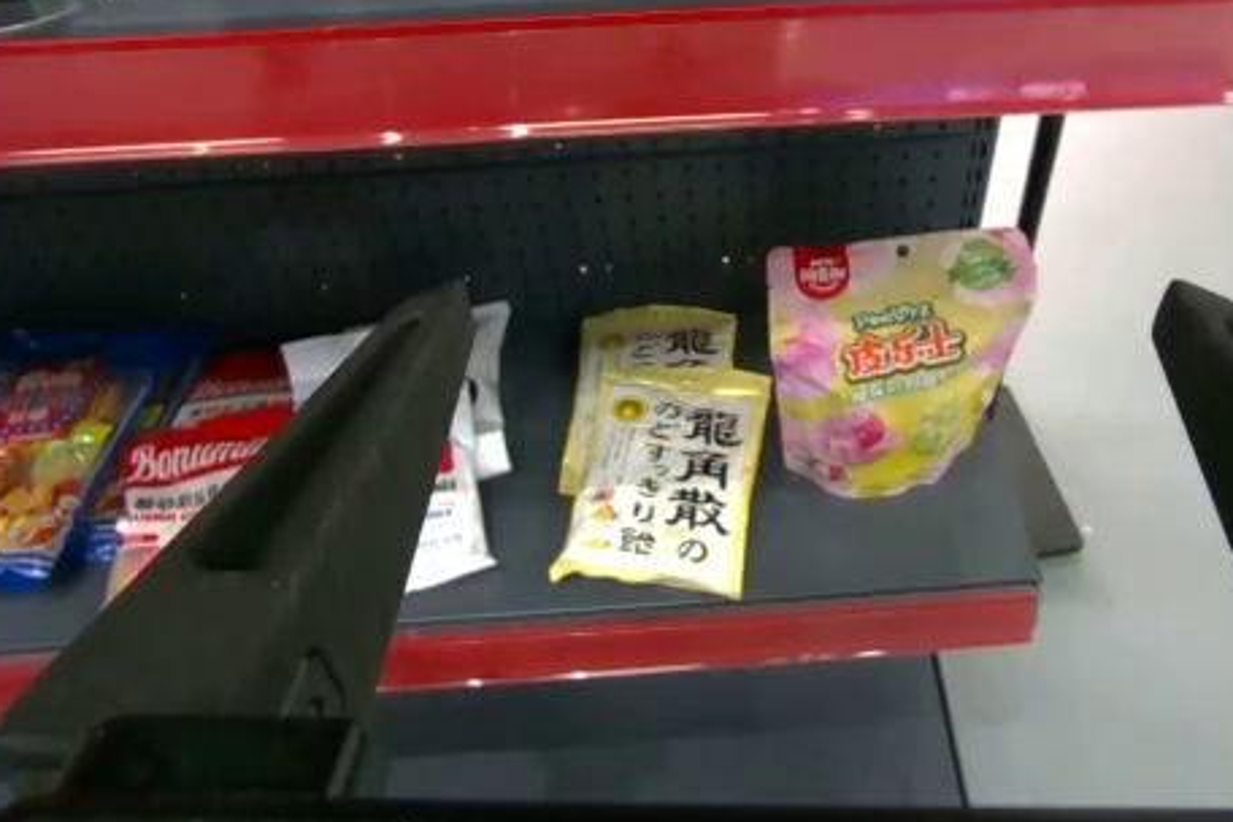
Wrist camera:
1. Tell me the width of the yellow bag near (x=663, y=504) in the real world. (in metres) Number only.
0.118
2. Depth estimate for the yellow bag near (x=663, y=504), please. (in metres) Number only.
0.627
